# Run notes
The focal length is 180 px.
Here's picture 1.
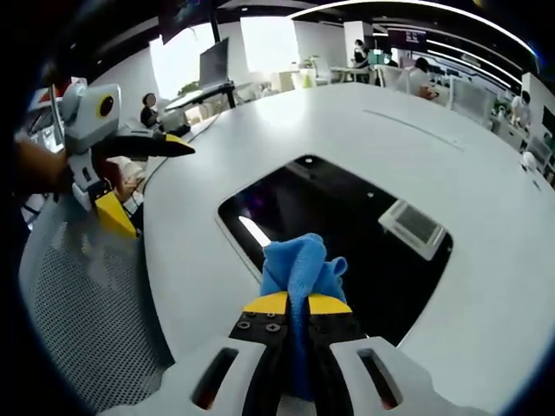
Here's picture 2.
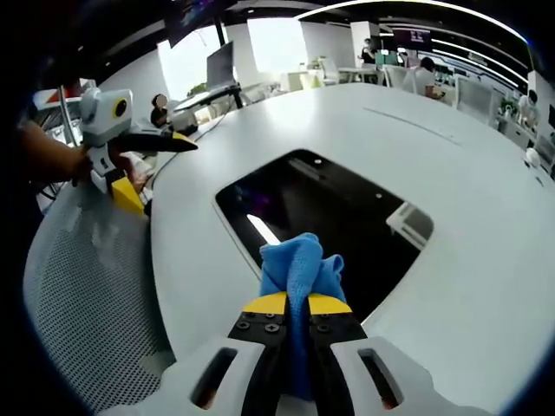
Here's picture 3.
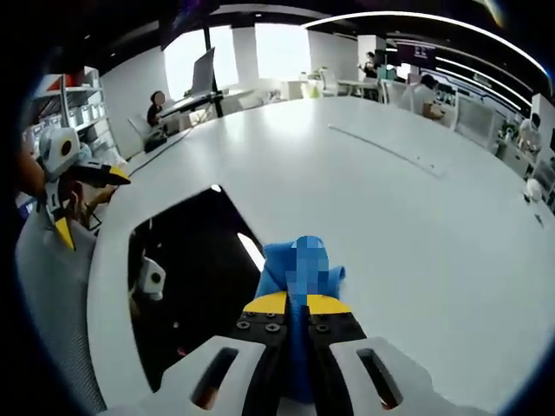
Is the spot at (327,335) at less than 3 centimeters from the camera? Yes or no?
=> No.
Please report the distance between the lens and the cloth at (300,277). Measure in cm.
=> 10.8
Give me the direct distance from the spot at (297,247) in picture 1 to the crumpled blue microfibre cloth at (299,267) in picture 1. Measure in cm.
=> 1.5
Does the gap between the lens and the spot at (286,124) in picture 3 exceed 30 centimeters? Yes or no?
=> Yes.
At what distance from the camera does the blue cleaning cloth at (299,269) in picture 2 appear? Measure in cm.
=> 10.9
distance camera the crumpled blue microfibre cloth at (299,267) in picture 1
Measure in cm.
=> 11.2
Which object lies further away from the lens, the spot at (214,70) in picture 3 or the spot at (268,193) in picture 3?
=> spot at (214,70) in picture 3
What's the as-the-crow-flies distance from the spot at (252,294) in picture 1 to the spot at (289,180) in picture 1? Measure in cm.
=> 14.2
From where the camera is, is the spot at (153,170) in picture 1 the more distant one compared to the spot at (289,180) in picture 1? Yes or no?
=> Yes.
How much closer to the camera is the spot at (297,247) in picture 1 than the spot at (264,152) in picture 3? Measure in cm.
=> 20.4
